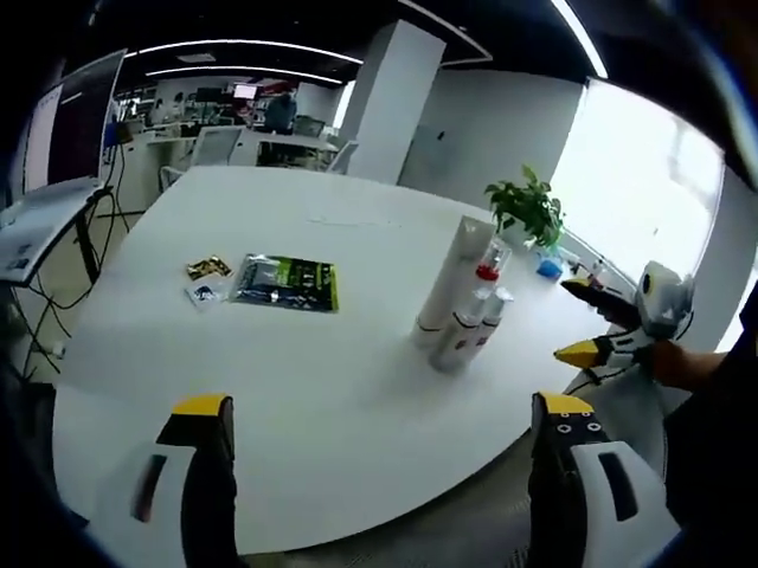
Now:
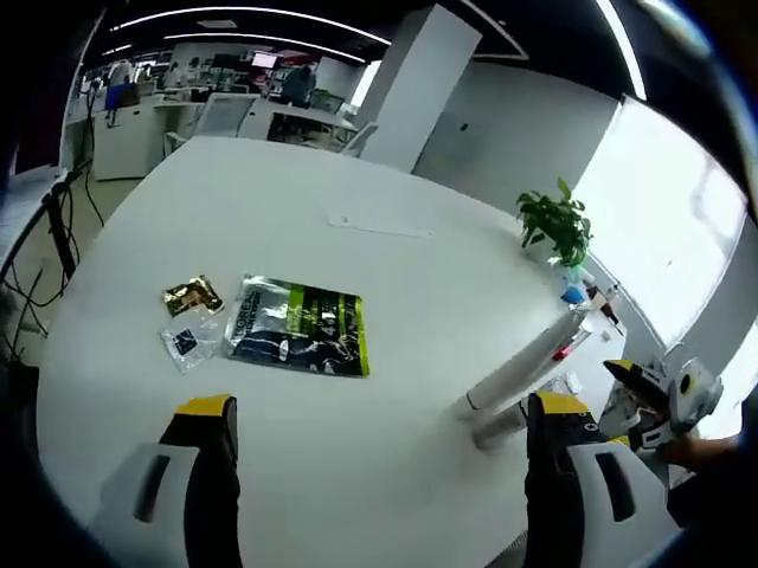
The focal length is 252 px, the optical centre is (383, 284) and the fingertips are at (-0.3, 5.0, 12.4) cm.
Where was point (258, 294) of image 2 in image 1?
[256, 265]
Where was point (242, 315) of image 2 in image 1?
[245, 277]
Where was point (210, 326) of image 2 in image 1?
[222, 284]
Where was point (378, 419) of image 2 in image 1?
[345, 338]
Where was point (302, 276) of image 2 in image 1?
[290, 254]
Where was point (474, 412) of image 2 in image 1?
[424, 333]
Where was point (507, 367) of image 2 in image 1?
[439, 284]
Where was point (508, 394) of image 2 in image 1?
[447, 311]
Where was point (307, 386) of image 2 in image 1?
[291, 317]
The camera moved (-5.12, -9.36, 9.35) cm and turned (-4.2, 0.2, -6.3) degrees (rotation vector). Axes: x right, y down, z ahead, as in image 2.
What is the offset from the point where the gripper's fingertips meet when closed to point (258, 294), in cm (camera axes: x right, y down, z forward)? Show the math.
Match in image 1: (256, 265)
Lens distortion: too large to triangulate
Depth by eye ≈ 27.6 cm
Right of the camera ≈ -15.1 cm
Down from the camera ≈ 1.3 cm
From the fingertips = (right, down, depth) - fingertips = (-15.1, 1.3, 27.6) - (-0.3, 5.0, 12.4) = (-14.8, -3.7, 15.2) cm
Would the fingertips close on that exact spot? no
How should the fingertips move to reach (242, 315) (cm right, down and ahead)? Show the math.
Match in image 1: (245, 277)
Lens distortion: too large to triangulate
Depth by eye ≈ 24.6 cm
Right of the camera ≈ -15.7 cm
Down from the camera ≈ 3.5 cm
From the fingertips = (right, down, depth) - fingertips = (-15.7, 3.5, 24.6) - (-0.3, 5.0, 12.4) = (-15.4, -1.5, 12.2) cm
Would the fingertips close on that exact spot? no
